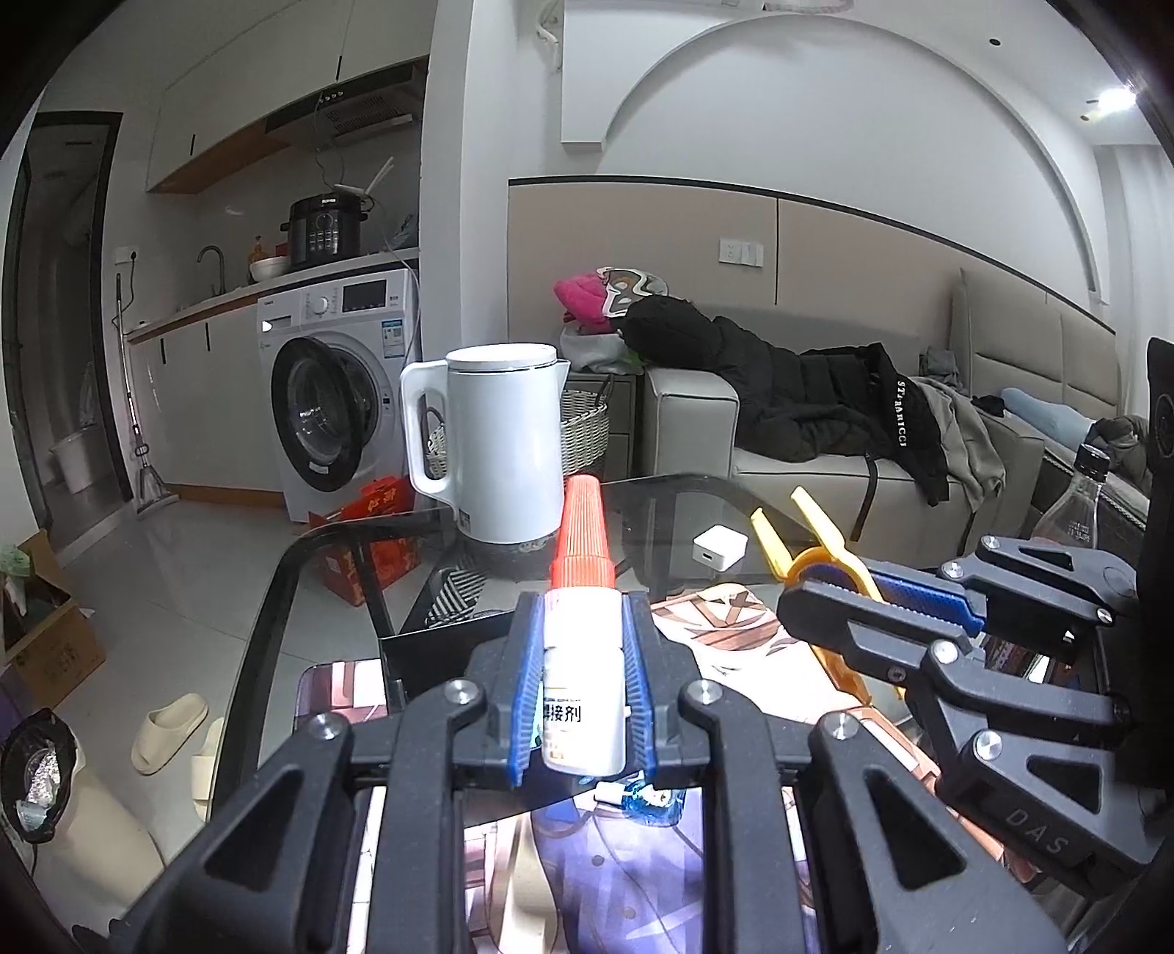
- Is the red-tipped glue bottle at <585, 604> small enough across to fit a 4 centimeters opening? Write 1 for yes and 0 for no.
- 1
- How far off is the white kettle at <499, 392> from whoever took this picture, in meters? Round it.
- About 0.47 meters
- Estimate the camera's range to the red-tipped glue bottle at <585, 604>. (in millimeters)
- About 113 millimeters
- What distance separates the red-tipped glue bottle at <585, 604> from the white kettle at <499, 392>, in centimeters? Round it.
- About 40 centimeters
